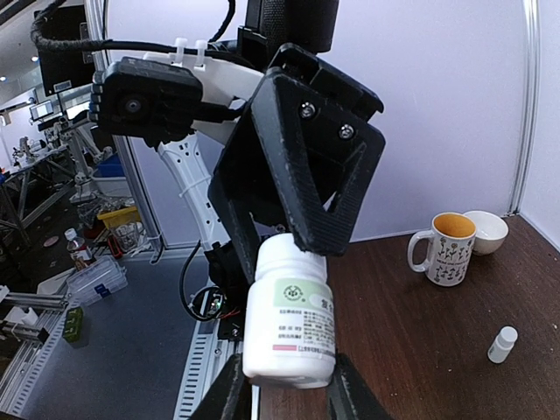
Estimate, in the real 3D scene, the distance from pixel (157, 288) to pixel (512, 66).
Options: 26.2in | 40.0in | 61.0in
40.0in
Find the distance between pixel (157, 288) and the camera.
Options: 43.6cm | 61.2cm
61.2cm
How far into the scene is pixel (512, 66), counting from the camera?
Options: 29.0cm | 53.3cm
53.3cm
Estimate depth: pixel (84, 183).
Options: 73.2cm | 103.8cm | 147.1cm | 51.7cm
103.8cm
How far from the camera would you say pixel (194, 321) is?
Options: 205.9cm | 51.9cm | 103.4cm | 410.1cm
51.9cm
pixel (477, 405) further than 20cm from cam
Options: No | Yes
Yes
